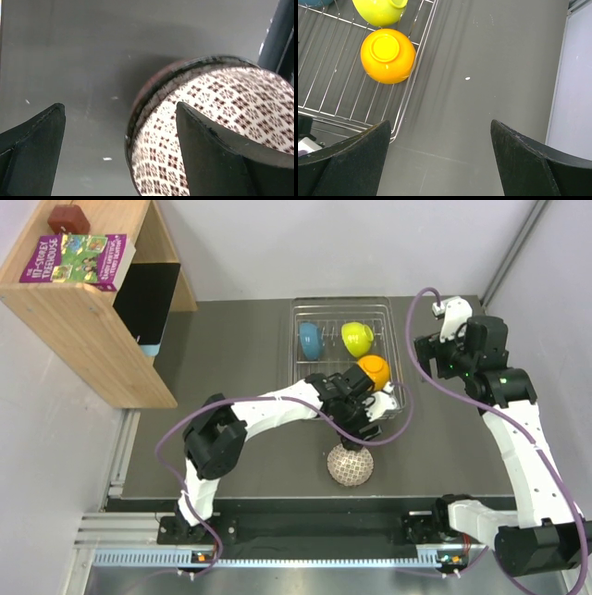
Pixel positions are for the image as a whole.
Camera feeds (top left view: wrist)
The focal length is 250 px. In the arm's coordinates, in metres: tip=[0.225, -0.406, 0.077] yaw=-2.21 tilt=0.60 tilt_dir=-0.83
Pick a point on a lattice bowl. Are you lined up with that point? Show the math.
Lattice bowl: at (229, 98)
Spot straight below the gripper: (110, 80)
Offset right in the picture ≈ 0.091 m
Offset up in the picture ≈ -0.012 m
Picture right, in the arm's axes = (cos(yaw), sin(yaw)) = (cos(-2.21), sin(-2.21)) = (-0.597, -0.803)
Picture up, in the arm's axes = (-sin(yaw), cos(yaw)) = (0.803, -0.597)
Move = offset right × picture right + offset up × picture up = 0.091 × (-0.597, -0.803) + (-0.012) × (0.803, -0.597) = (-0.064, -0.066) m
Target = tip + move = (0.225, -0.406) + (-0.064, -0.066) = (0.161, -0.472) m
Distance to move = √((-0.064)² + (-0.066)²) = 0.092 m
Lined up (within 0.02 m)? 0.092 ≥ 0.02, so no
